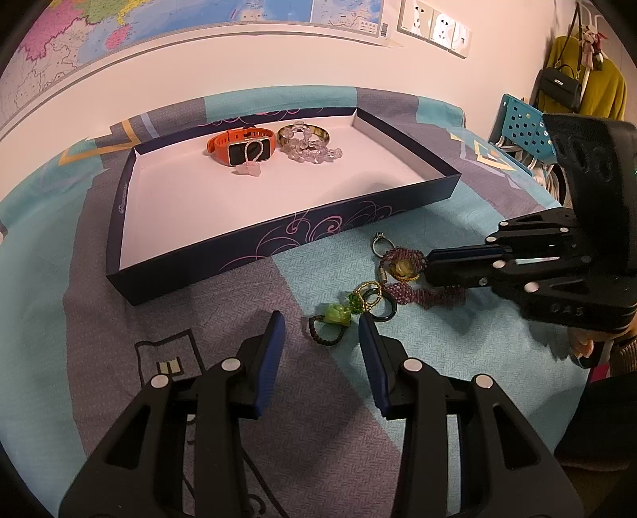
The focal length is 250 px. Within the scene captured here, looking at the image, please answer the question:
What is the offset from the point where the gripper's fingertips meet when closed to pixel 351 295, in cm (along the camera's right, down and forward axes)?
(1.8, -1.3, 0.7)

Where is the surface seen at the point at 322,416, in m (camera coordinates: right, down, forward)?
(0.001, 0.075, 0.099)

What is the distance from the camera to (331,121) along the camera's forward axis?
0.297 m

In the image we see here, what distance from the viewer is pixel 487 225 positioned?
0.689ft

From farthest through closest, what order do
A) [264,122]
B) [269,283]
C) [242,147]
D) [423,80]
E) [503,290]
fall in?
[423,80] > [264,122] > [242,147] > [269,283] > [503,290]

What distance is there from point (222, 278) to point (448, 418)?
0.507 feet

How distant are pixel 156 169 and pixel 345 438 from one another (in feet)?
0.923

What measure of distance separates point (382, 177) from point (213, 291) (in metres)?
0.188

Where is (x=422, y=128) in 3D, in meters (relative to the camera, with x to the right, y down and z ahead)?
(0.183, -0.232, 0.367)

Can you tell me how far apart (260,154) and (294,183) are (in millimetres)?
51

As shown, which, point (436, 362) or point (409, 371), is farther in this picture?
point (436, 362)

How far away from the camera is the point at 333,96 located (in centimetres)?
34.2

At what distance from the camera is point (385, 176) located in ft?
0.768

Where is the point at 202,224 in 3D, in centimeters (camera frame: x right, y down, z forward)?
(-8.7, -2.5, 16.4)

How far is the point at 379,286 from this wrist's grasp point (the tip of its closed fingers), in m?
0.044

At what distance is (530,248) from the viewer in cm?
12.2

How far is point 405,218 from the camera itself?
0.196 meters

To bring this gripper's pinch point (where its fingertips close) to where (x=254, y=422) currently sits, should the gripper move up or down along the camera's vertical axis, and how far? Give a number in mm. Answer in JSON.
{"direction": "down", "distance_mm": 42}

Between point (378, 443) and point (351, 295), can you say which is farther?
point (351, 295)

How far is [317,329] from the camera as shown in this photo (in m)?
0.128

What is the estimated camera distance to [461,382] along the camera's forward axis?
0.230 ft

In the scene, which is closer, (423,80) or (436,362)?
(436,362)

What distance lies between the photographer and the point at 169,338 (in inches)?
4.36

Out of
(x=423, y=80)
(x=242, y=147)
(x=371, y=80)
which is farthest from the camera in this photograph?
(x=423, y=80)

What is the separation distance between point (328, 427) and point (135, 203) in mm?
224

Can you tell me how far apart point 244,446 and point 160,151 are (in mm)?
276

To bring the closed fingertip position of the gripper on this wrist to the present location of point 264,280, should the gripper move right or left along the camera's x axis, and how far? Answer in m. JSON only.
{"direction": "left", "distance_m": 0.033}
